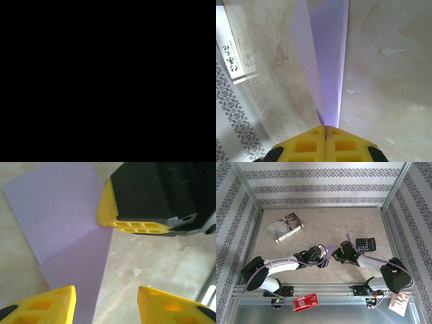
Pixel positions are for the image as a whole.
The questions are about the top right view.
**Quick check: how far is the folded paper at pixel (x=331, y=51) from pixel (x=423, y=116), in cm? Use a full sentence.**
The folded paper at pixel (x=331, y=51) and pixel (x=423, y=116) sit about 8.6 centimeters from each other.

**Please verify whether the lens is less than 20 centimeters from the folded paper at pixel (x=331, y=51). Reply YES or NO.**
YES

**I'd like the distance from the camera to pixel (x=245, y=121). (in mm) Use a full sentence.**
The z-distance from the camera to pixel (x=245, y=121) is 636 millimeters.

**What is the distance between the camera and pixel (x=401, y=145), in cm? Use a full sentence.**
Looking through the camera, pixel (x=401, y=145) is about 11.0 centimeters away.

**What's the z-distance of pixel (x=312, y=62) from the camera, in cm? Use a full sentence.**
Looking through the camera, pixel (x=312, y=62) is about 15.0 centimeters away.

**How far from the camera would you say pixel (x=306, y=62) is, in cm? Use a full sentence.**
From where the picture was taken, pixel (x=306, y=62) is about 15.9 centimeters away.

